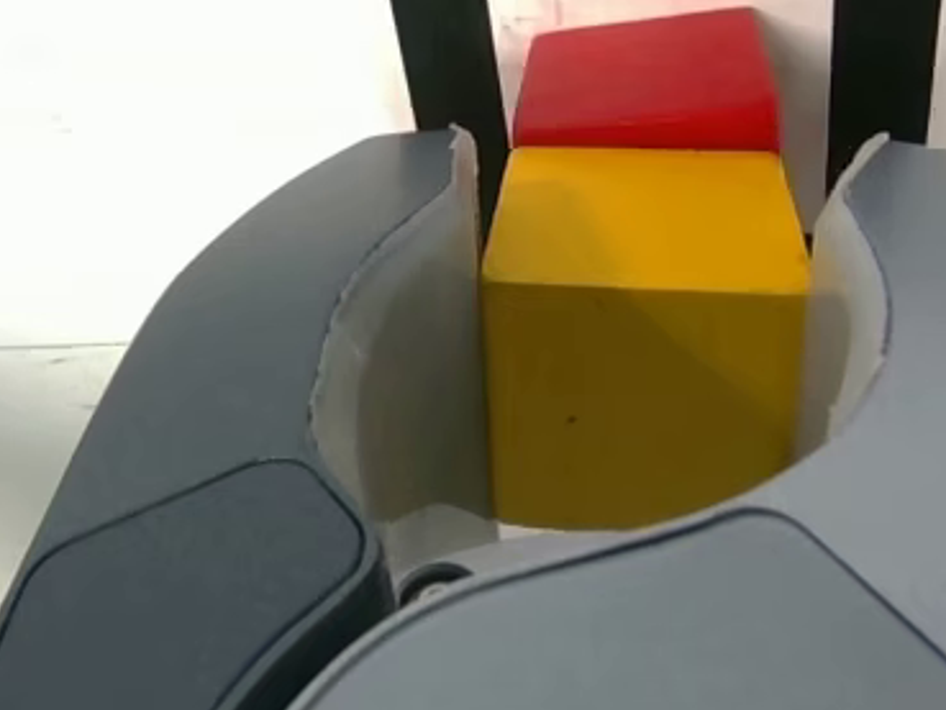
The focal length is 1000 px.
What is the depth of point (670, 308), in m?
0.12
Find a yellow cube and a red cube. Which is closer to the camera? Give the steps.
Yellow cube: pixel (644, 270), depth ≈ 12.0 cm
Red cube: pixel (667, 83), depth ≈ 15.7 cm
Compare the depths: 12.0 < 15.7
Closer to the camera: yellow cube
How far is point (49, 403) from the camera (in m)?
0.26
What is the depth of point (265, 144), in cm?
20.7
